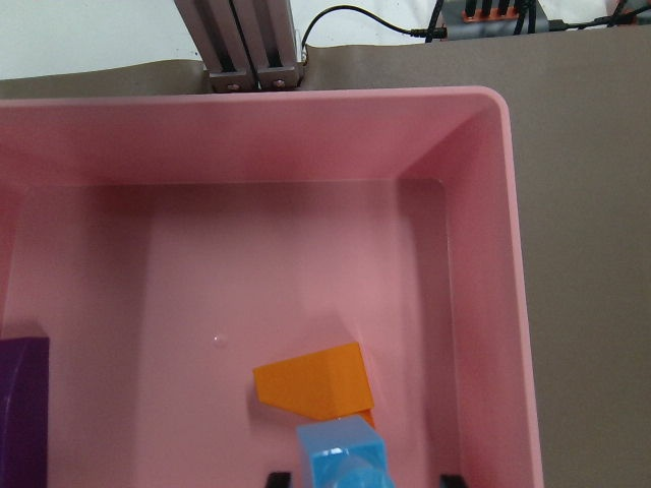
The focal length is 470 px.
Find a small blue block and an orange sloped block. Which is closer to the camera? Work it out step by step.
Small blue block: at (344, 452), depth: about 16.7 cm
Orange sloped block: at (321, 385), depth: about 26.9 cm
Compare the depths: 16.7 < 26.9
Answer: small blue block
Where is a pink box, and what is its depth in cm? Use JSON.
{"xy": [193, 241], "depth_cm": 32.5}
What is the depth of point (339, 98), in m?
0.237
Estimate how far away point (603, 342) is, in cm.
29.9
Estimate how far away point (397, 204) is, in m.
0.325
